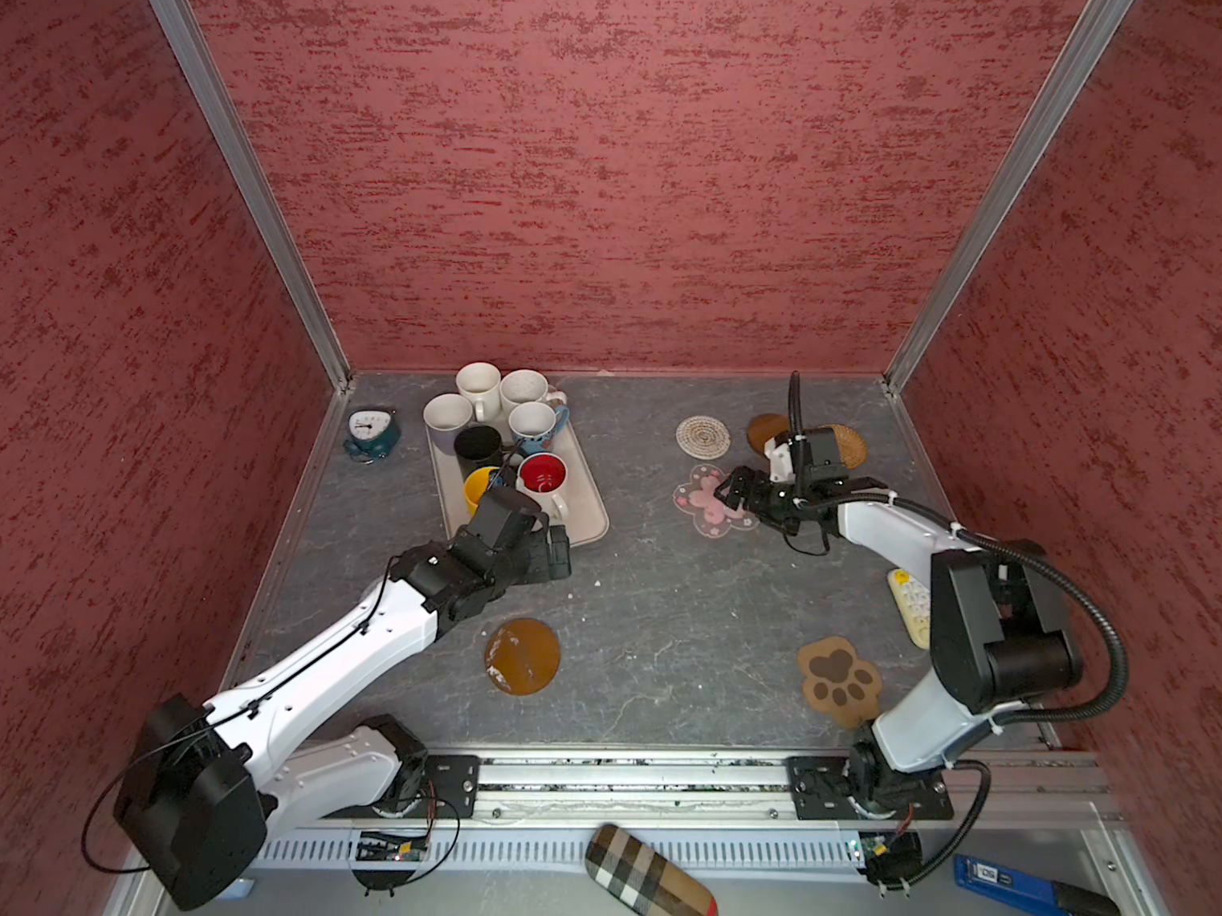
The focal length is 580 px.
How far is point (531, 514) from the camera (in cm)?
62.9
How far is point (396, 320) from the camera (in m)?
1.17
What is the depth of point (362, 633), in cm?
50.0
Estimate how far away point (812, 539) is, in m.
1.00
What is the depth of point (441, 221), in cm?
99.4
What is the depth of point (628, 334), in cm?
118.7
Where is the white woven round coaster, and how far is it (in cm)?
(704, 438), 112.9 cm
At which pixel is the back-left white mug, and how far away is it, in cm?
(446, 413), 107.8 cm
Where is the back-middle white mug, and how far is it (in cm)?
(480, 382), 112.4 cm
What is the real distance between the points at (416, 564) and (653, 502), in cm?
54.8
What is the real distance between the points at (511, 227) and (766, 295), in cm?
49.2
